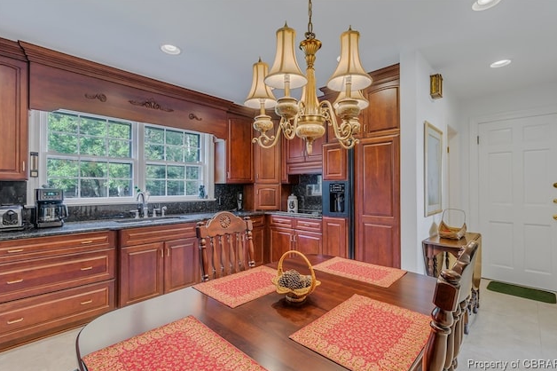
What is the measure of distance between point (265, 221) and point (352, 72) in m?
3.05

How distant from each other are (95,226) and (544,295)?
16.0ft

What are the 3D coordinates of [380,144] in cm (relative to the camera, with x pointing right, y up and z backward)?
(108, 44, -284)

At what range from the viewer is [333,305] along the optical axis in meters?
1.19

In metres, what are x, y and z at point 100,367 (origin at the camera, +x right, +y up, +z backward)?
(-0.52, -0.53, -0.79)

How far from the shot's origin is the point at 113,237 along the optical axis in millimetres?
2621

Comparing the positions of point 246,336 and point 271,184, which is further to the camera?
point 271,184

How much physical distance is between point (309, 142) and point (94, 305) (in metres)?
2.51

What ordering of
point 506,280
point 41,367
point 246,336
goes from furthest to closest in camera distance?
point 506,280, point 41,367, point 246,336

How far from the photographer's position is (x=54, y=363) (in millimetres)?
1955

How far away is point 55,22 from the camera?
6.86 feet

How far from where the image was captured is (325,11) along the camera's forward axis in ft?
6.38

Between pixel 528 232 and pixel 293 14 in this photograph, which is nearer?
pixel 293 14

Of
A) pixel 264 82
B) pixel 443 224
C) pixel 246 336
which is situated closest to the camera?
pixel 246 336

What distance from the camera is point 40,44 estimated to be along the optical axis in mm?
2388

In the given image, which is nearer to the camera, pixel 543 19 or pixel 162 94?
pixel 543 19

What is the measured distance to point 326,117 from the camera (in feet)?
4.92

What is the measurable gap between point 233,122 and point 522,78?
3.62 metres

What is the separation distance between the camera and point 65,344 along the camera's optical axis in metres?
2.18

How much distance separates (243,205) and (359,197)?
6.79ft

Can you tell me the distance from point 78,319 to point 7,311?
499 mm

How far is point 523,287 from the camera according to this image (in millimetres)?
3319

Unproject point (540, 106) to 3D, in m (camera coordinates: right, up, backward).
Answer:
(3.18, 0.96, -3.26)
